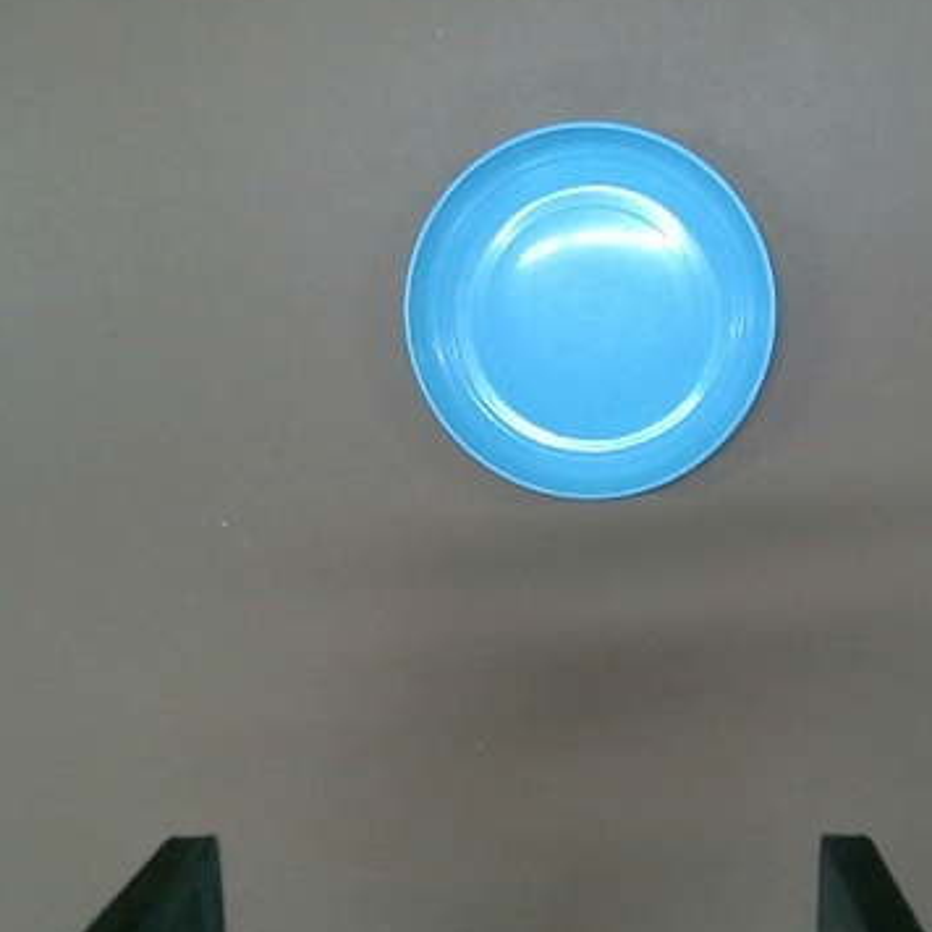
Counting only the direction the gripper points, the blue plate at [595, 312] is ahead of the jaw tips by 15.8 inches.
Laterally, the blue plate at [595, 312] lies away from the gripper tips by 0.6 inches right.
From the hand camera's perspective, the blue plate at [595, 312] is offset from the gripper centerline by 4.6 inches up.
